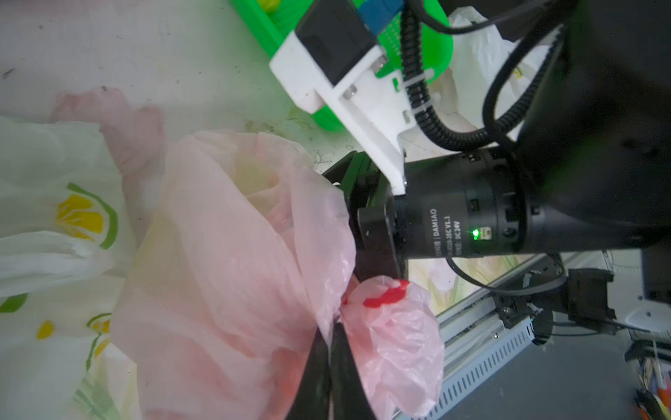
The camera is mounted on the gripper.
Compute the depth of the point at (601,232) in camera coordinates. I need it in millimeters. 99 millimeters.
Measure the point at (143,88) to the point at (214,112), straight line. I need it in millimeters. 84 millimeters.
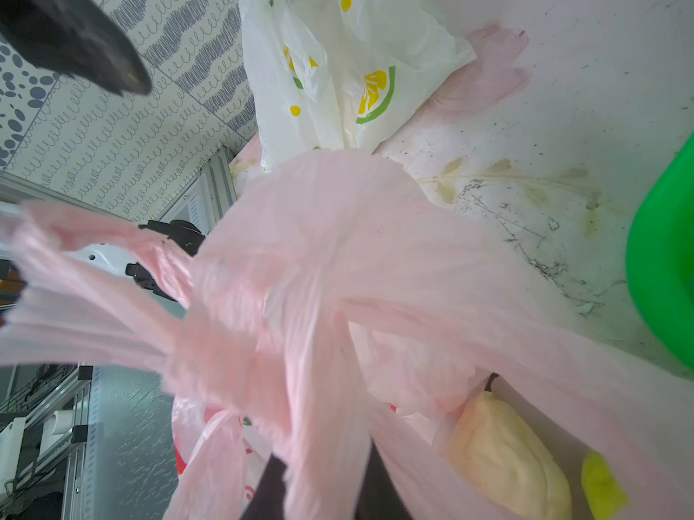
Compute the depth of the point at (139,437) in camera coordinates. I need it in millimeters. 468 millimeters.
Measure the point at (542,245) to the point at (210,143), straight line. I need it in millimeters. 589 millimeters.
